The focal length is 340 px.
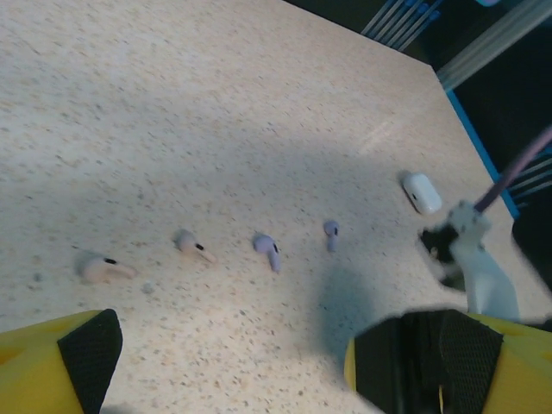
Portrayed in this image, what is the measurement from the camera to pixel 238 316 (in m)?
0.25

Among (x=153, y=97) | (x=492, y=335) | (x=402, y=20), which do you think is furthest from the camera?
(x=402, y=20)

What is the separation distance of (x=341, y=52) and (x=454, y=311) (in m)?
0.53

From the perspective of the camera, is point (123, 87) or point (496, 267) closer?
point (496, 267)

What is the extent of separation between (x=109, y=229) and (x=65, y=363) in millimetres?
176

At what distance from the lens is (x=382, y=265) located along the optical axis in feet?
1.20

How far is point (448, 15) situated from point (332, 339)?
646 millimetres

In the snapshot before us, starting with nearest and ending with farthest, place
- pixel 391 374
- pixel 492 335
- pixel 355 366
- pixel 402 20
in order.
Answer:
pixel 492 335 → pixel 391 374 → pixel 355 366 → pixel 402 20

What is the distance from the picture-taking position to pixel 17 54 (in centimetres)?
25.4

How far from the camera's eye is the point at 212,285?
0.25 meters

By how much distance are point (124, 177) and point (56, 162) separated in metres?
0.04

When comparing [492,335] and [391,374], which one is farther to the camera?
[391,374]

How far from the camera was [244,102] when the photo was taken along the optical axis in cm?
36.5

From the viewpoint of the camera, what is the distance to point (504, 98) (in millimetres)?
687

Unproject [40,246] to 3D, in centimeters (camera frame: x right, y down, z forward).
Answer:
(-14.7, 2.5, 20.6)

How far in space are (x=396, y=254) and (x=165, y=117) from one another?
0.29m

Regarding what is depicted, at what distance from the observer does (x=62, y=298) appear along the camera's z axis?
201 millimetres

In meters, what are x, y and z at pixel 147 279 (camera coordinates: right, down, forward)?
(-0.089, 0.051, 0.231)

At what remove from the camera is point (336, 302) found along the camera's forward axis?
309mm

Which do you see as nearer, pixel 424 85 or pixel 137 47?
pixel 137 47

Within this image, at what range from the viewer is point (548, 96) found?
0.62 m

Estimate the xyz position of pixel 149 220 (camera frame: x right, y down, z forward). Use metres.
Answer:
(-0.095, 0.010, 0.251)

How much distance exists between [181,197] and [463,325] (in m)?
0.23
